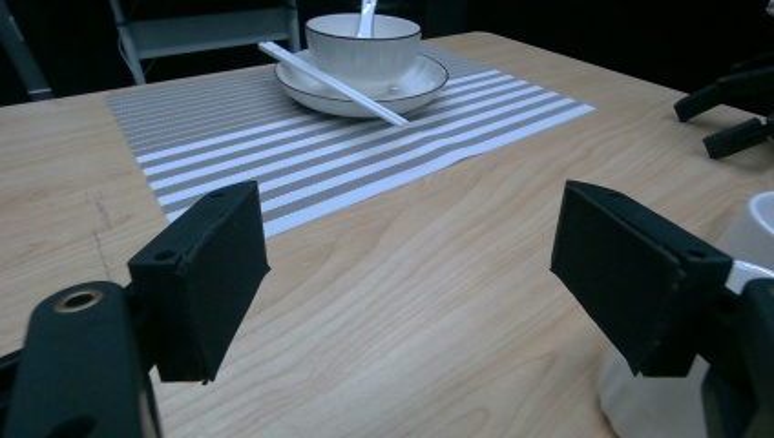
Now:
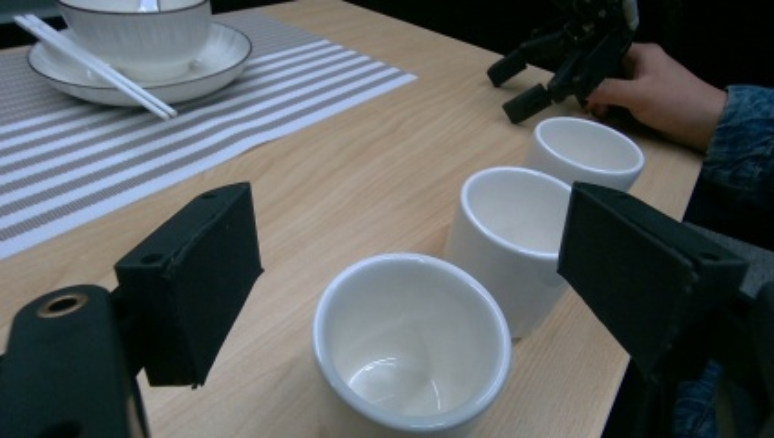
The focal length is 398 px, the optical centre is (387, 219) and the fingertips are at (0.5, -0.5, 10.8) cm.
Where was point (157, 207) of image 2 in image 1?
[391, 203]
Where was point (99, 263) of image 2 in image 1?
[358, 243]
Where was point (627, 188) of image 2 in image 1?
out of view
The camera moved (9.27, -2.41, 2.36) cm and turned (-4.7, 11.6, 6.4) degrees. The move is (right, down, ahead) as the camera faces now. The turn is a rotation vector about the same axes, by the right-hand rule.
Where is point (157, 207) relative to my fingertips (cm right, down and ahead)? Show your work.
In image 1: (391, 203)
Lens distortion: small
Corrected for the turn = (391, 203) rotated by (4.7, -11.6, -6.4) degrees = (306, 174)
Disparity in x = 306 - 157 = 149 px
Pixels from centre = 306 - 387 = -81 px
Depth = (focal length × move right - pixels from centre × move ahead) / disparity = (398 × 9.27 - (-81) × 2.36) / 149 = (3689.46 - (-191.16)) / 149 = 3880.62 / 149 = 26.0 cm
Right of the camera = (x - centre x) × depth / focal length = (157 - 387) × 26.0 / 398 = -15.0 cm
Down from the camera = (y - centre y) × depth / focal length = (207 - 219) × 26.0 / 398 = -0.8 cm
From the fingertips = (right, down, depth) - fingertips = (-15.0, -0.8, 26.0) - (0.5, -0.5, 10.8) = (-15.5, -0.3, 15.2) cm
If I closed now, would that point be between the fingertips? no
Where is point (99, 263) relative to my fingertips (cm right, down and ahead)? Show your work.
In image 1: (358, 243)
Lens distortion: small
Corrected for the turn = (358, 243) rotated by (4.7, -11.6, -6.4) degrees = (276, 218)
Disparity in x = 276 - 99 = 177 px
Pixels from centre = 276 - 387 = -111 px
Depth = (focal length × move right - pixels from centre × move ahead) / disparity = (398 × 9.27 - (-111) × 2.36) / 177 = (3689.46 - (-261.96)) / 177 = 3951.42 / 177 = 22.3 cm
Right of the camera ≈ -16.3 cm
Down from the camera ≈ 2.5 cm
From the fingertips = (right, down, depth) - fingertips = (-16.3, 2.5, 22.3) - (0.5, -0.5, 10.8) = (-16.8, 3.0, 11.5) cm
If I closed now, would that point be between the fingertips? no
